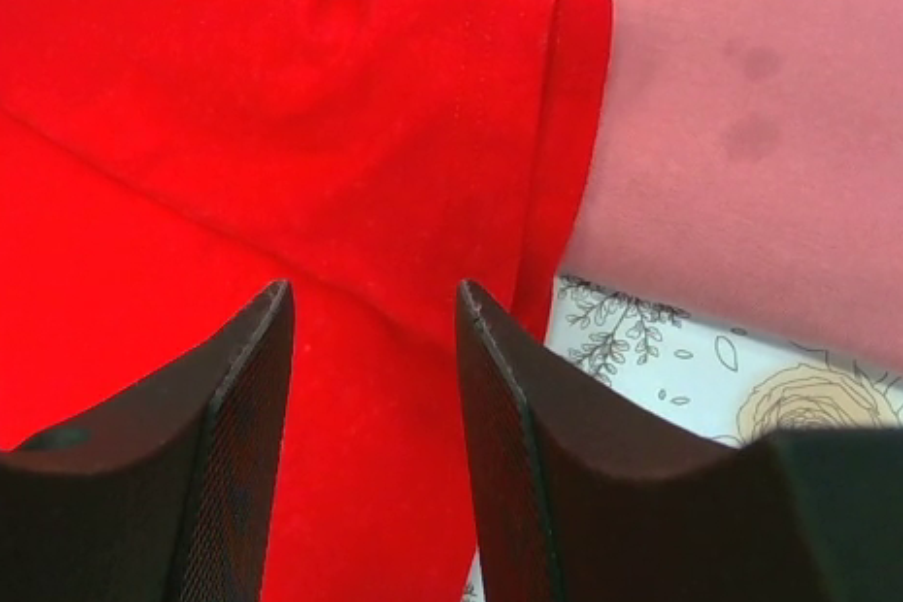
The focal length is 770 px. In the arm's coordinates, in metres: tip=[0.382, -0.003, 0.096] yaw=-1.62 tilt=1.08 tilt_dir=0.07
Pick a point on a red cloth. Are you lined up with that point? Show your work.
Red cloth: pixel (74, 105)
Spot straight below the gripper: (422, 314)
Offset right in the picture ≈ -0.124 m
Offset up in the picture ≈ 0.073 m
Picture right, in the arm's axes = (cos(yaw), sin(yaw)) = (cos(-1.62), sin(-1.62)) = (-0.049, -0.999)
Picture up, in the arm's axes = (-sin(yaw), cos(yaw)) = (0.999, -0.049)
Move = offset right × picture right + offset up × picture up = -0.124 × (-0.049, -0.999) + 0.073 × (0.999, -0.049) = (0.079, 0.120) m
New position = tip + move = (0.382, -0.003) + (0.079, 0.120) = (0.461, 0.117) m
Length of the move = √(0.079² + 0.120²) = 0.144 m
Lined up (within 0.02 m)? 0.144 ≥ 0.02, so no
